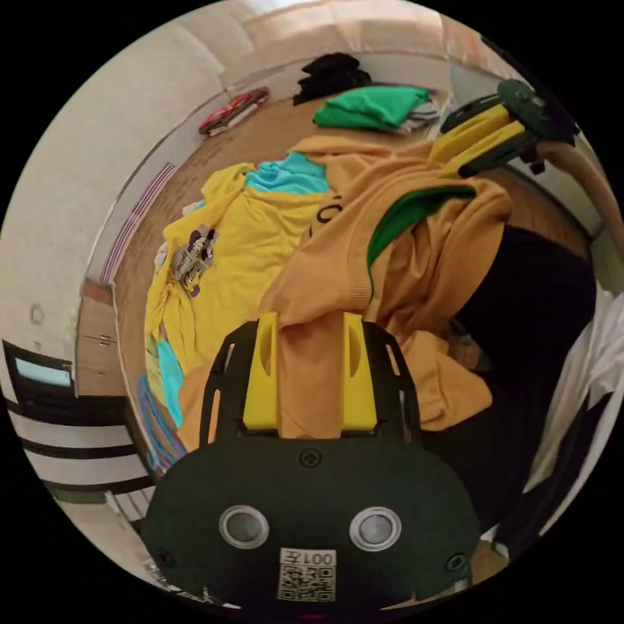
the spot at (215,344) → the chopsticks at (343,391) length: not in the image
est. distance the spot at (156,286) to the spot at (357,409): 601 mm
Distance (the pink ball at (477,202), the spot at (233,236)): can't see any pink ball
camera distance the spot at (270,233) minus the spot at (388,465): 330 mm
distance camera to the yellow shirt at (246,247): 374 mm
